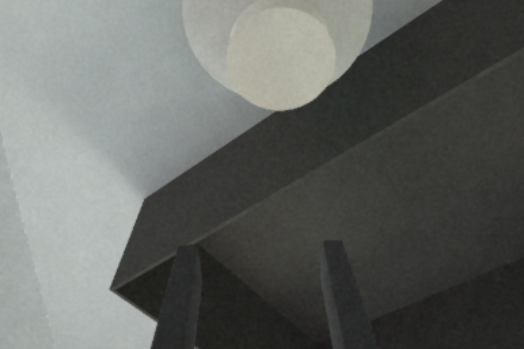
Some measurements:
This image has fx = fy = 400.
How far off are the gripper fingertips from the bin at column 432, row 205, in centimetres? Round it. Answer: about 23 cm
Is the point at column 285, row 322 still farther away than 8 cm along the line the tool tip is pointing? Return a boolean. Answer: true
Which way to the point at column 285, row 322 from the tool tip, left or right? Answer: right
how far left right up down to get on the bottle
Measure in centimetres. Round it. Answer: right 0 cm / up 7 cm
